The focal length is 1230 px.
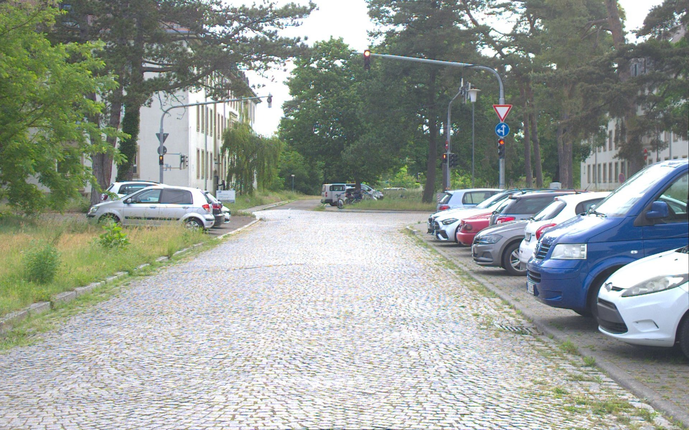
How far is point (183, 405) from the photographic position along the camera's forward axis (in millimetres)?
8612

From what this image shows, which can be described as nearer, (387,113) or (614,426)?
(614,426)

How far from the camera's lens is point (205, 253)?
95.2 ft

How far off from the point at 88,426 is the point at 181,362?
279 centimetres

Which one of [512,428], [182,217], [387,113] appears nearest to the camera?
[512,428]

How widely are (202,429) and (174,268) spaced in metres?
16.3

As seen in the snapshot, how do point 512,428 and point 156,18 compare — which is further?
point 156,18

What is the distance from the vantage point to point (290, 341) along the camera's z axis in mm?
12242

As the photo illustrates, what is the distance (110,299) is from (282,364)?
24.4 feet

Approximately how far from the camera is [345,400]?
900 cm

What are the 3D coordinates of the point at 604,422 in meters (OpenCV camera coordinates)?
(1.84, 1.47, 8.60)

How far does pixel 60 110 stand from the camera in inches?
1392

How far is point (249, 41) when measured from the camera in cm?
5638

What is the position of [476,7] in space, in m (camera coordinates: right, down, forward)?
(8.23, -12.33, 75.18)

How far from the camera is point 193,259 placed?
2644 cm

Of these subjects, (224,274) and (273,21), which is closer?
(224,274)

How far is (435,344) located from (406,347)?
0.46 meters

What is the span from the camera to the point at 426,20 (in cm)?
7980

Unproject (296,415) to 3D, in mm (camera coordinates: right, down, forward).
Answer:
(-306, 1374, 8300)

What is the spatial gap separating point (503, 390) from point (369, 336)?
3.29 m

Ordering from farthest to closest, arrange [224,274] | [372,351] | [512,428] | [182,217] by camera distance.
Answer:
[182,217]
[224,274]
[372,351]
[512,428]

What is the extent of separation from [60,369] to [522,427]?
438 centimetres

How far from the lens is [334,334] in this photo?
13.1 m
